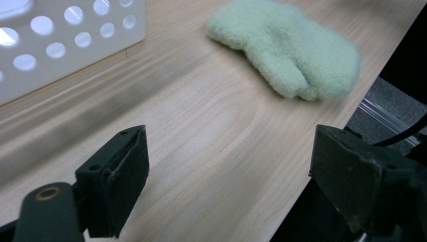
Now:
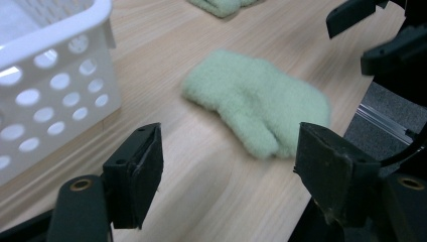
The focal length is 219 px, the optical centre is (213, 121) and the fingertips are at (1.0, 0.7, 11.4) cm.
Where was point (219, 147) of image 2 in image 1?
[243, 86]
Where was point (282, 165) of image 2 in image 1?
[307, 109]
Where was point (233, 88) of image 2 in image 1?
[261, 28]
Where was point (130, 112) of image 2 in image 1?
[153, 46]
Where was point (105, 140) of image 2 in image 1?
[128, 68]
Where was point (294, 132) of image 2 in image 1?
[324, 71]
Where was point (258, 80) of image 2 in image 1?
[288, 20]
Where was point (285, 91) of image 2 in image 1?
[315, 34]
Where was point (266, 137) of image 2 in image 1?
[295, 73]
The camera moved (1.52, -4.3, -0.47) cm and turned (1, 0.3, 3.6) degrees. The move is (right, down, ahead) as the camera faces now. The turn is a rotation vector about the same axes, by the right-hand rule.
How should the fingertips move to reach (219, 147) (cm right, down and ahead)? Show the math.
Same point in image 1: (243, 86)
Lens distortion: small
Without the rotation = (243, 86) rotated by (-1, -0.3, -3.6) degrees = (240, 88)
Parallax in y = 88 - 147 = -59 px
Pixels from centre = 88 - 121 = -33 px
Depth = (focal length * move down - pixels from centre * move ahead) / parallax = (219 * (-4.3) - (-33) * (-0.47)) / (-59) = (-941.7 - 15.51) / (-59) = -957.21 / (-59) = 16.2 cm
Right of the camera = (x - centre x) * depth / focal length = (219 - 213) * 16.2 / 219 = 0.4 cm
Down from the camera = (y - centre y) * depth / focal length = (147 - 121) * 16.2 / 219 = 1.9 cm
Offset = (right, down, depth) - fingertips = (0.4, 1.9, 16.2) - (1.0, 0.7, 11.4) = (-0.6, 1.2, 4.8) cm
Would the fingertips close on that exact spot? no
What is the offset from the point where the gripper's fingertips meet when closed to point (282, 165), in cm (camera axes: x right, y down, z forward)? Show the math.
Same point in image 1: (307, 109)
Lens distortion: small
Without the rotation = (307, 109) rotated by (-1, -0.3, -3.6) degrees = (305, 107)
Parallax in y = 107 - 165 = -58 px
Pixels from centre = 107 - 121 = -14 px
Depth = (focal length * move down - pixels from centre * move ahead) / parallax = (219 * (-4.3) - (-14) * (-0.47)) / (-58) = (-941.7 - 6.58) / (-58) = -948.28 / (-58) = 16.3 cm
Right of the camera = (x - centre x) * depth / focal length = (282 - 213) * 16.3 / 219 = 5.1 cm
Down from the camera = (y - centre y) * depth / focal length = (165 - 121) * 16.3 / 219 = 3.3 cm
Offset = (right, down, depth) - fingertips = (5.1, 3.3, 16.3) - (1.0, 0.7, 11.4) = (4.1, 2.6, 4.9) cm
Would the fingertips close on that exact spot? no
